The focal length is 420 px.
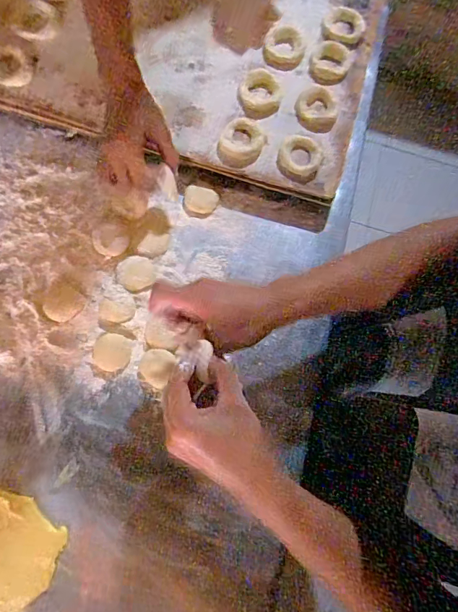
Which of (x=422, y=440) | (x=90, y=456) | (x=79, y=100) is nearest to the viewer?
(x=422, y=440)

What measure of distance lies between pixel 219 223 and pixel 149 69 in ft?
0.76

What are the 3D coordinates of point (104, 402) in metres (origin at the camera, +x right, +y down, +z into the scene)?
(-0.150, 0.116, 0.504)

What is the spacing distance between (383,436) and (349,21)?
2.020ft

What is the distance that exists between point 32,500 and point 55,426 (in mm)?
79

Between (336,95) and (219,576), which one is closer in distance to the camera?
(219,576)

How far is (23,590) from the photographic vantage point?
43.0 cm

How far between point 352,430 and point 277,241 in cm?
26.8

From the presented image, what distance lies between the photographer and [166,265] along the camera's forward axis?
55.2 cm

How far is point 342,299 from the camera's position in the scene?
469 mm

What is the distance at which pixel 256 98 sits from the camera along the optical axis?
1.938 ft

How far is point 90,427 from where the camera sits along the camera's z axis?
1.625 feet

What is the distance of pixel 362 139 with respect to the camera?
0.59 m

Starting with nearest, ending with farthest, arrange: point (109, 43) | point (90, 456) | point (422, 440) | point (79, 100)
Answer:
1. point (422, 440)
2. point (90, 456)
3. point (79, 100)
4. point (109, 43)

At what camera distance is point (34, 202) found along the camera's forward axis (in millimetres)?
560

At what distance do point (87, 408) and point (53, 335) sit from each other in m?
0.10

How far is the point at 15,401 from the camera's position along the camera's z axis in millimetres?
485

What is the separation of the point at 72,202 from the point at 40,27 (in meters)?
0.26

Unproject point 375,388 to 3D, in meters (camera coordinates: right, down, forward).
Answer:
(0.158, 0.089, 0.453)

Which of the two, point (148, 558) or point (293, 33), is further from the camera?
point (293, 33)

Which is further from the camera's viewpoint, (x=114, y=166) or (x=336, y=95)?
(x=336, y=95)

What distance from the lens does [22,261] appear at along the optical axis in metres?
0.54

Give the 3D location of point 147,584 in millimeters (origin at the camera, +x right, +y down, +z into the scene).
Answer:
(-84, 289, 434)
